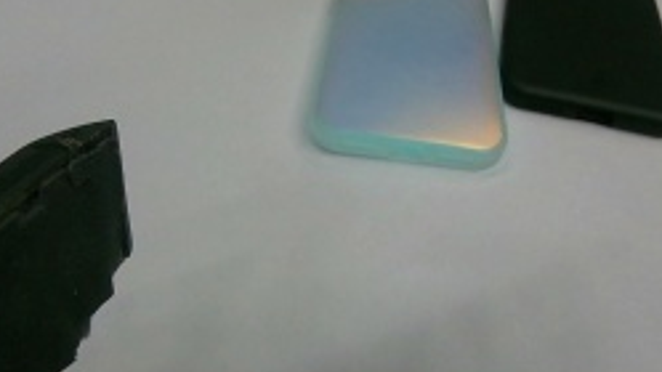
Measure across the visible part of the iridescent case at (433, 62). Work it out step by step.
Actual span ≈ 7.6 cm
Edge pixels: (322, 49), (496, 70)
Apparent span = √((496 − 322)² + (70 − 49)²) = 175 px
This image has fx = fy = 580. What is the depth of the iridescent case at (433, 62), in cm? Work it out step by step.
Depth = focal length × actual span / apparent span = 580 × 7.6 / 175 = 25.2 cm
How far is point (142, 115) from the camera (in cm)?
22.3
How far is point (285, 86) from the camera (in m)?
0.24
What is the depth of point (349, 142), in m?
0.21
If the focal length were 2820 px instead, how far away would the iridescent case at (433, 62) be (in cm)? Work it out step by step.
Depth = focal length × actual span / apparent span = 2820 × 7.6 / 175 = 122.5 cm
